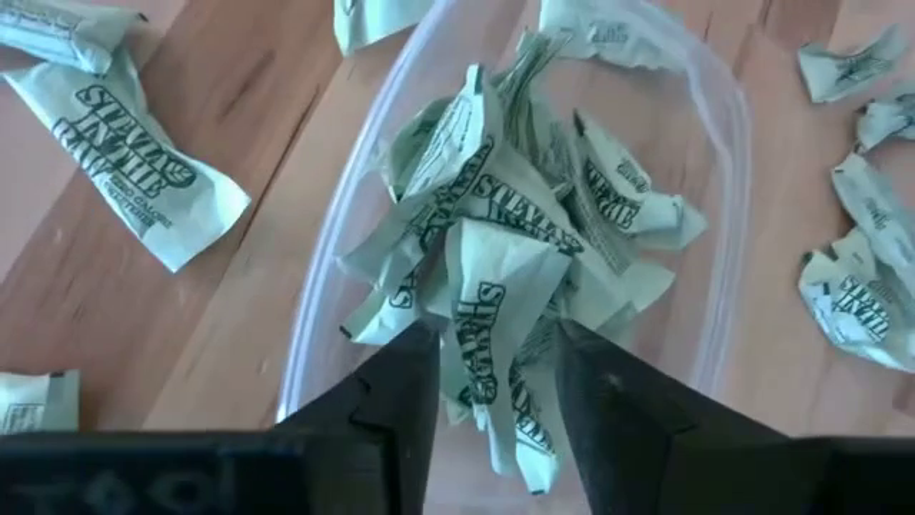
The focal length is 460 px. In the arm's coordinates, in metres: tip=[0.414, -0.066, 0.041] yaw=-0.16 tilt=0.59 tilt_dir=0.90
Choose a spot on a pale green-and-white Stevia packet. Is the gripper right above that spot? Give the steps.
Pale green-and-white Stevia packet: at (176, 200)
Where the gripper would land: (490, 342)
Gap right in the picture ≈ -0.079 m
Gap up in the picture ≈ 0.037 m
Picture right, in the arm's axes = (cos(yaw), sin(yaw)) = (cos(-0.16), sin(-0.16)) = (0.987, -0.159)
Picture up, in the arm's axes = (-sin(yaw), cos(yaw)) = (0.159, 0.987)
Move = gap right * picture right + gap up * picture up = -0.079 * (0.987, -0.159) + 0.037 * (0.159, 0.987) = (-0.072, 0.049) m
New position = tip + move = (0.414, -0.066) + (-0.072, 0.049) = (0.342, -0.017) m
Length of the move = sqrt((-0.072)^2 + 0.049^2) = 0.087 m
Lined up (within 0.02 m)? 0.087 >= 0.02, so no
